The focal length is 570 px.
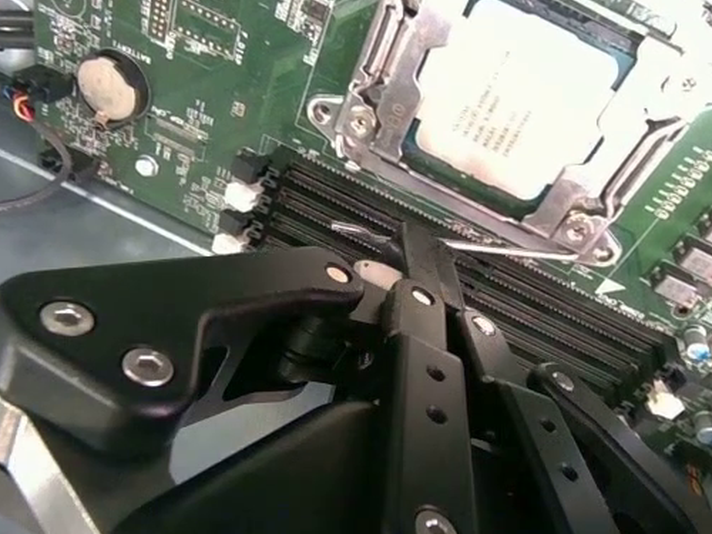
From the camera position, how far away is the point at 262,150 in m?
0.185

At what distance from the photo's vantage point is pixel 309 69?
0.166 metres

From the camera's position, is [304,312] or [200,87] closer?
[304,312]

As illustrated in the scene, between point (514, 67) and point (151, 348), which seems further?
point (514, 67)

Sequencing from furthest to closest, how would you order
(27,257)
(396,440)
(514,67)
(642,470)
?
(27,257), (514,67), (642,470), (396,440)

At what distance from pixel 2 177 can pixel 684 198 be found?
22.0cm

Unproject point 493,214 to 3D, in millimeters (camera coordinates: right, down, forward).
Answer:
(41, -16, 168)

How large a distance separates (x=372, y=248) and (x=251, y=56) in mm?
70

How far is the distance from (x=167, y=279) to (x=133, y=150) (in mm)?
128

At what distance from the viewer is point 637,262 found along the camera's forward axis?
168 mm

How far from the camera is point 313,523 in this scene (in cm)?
6.7

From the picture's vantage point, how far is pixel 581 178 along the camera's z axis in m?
0.152

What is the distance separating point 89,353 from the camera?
0.070 meters

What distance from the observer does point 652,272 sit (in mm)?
167

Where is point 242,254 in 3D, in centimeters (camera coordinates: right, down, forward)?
(-2.1, -0.2, 10.6)

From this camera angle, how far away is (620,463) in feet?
0.330

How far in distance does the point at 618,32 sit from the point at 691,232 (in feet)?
0.205

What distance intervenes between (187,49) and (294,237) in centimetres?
6.6

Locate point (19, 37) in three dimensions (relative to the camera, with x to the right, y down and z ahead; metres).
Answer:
(-0.116, -0.079, 0.199)

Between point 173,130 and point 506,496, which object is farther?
point 173,130

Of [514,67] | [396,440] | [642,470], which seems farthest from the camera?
[514,67]

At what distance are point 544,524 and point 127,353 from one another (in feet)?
0.199

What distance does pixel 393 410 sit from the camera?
0.268 feet
